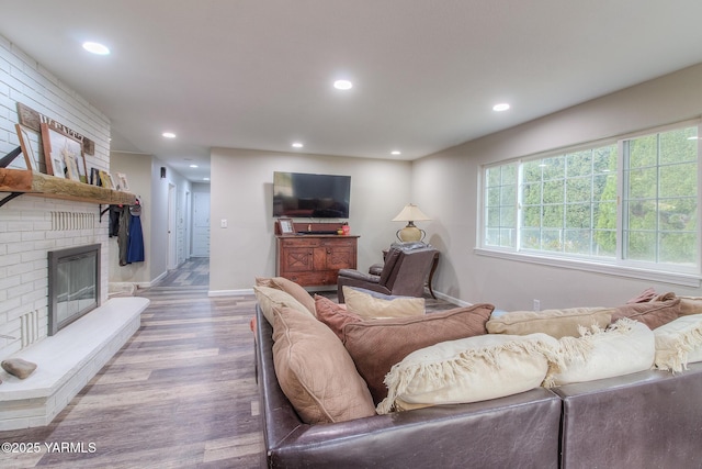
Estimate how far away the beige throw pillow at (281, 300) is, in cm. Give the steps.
Edge pixels: (254, 286), (314, 318)
Physical size ≈ 30.7 cm
Size in pixels = √((314 − 254)² + (318 − 286)²) = 68 px
Focal length ≈ 340 px
Depth = focal length × physical size ÷ size in pixels = 340 × 30.7 ÷ 68 = 153.5 cm
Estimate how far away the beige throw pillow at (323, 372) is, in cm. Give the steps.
Edge pixels: (277, 306), (343, 421)
Physical size ≈ 34.4 cm
Size in pixels = √((343 − 277)² + (421 − 306)²) = 133 px
Depth = focal length × physical size ÷ size in pixels = 340 × 34.4 ÷ 133 = 87.9 cm
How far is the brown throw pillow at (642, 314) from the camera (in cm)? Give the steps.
Edge pixels: (611, 320), (679, 312)
Physical size ≈ 28.8 cm
Size in pixels = √((679 − 611)² + (320 − 312)²) = 68 px
Depth = focal length × physical size ÷ size in pixels = 340 × 28.8 ÷ 68 = 144.0 cm
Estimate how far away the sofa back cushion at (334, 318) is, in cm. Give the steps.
Edge pixels: (314, 295), (344, 342)
Physical size ≈ 22.7 cm
Size in pixels = √((344 − 314)² + (342 − 295)²) = 56 px
Depth = focal length × physical size ÷ size in pixels = 340 × 22.7 ÷ 56 = 137.8 cm
